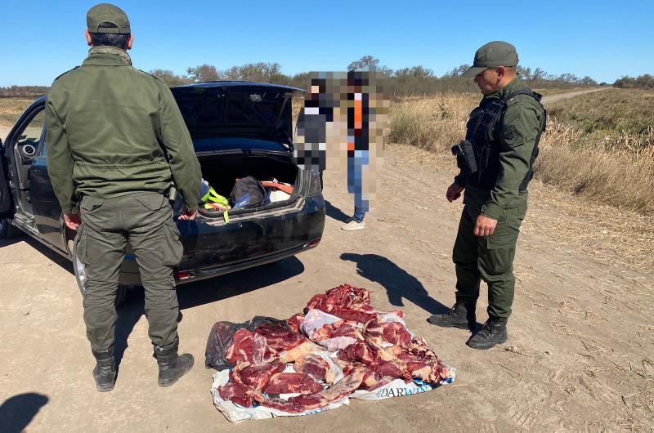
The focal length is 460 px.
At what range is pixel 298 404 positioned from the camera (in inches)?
108

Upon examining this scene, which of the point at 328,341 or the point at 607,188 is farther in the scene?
the point at 607,188

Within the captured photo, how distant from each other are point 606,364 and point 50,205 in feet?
15.4

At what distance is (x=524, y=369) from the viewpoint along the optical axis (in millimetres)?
3152

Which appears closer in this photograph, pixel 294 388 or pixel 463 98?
pixel 294 388

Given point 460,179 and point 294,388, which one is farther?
point 460,179

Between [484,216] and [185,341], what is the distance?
2355 millimetres

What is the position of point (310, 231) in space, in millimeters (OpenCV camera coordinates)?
(-148, 133, 4090)

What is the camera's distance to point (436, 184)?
8.71 meters

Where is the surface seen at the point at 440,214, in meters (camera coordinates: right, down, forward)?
(1.67, -0.03, 6.86)

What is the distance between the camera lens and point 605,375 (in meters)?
3.08

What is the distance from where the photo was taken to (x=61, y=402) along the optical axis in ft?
9.31

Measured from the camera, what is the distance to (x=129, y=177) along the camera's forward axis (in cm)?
268

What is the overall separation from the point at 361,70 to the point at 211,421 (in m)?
4.03

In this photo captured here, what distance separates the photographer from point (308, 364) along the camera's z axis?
9.80 ft

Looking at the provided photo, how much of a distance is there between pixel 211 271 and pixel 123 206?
1.04 m

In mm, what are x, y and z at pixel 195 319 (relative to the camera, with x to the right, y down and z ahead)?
(-1084, 854, 3832)

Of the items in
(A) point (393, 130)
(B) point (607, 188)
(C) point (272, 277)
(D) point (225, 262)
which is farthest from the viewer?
(A) point (393, 130)

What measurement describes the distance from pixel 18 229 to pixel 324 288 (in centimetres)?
410

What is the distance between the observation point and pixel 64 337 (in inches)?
141

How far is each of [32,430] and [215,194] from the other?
211 cm

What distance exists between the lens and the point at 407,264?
5.05 meters

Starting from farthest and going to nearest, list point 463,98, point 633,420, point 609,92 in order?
1. point 609,92
2. point 463,98
3. point 633,420
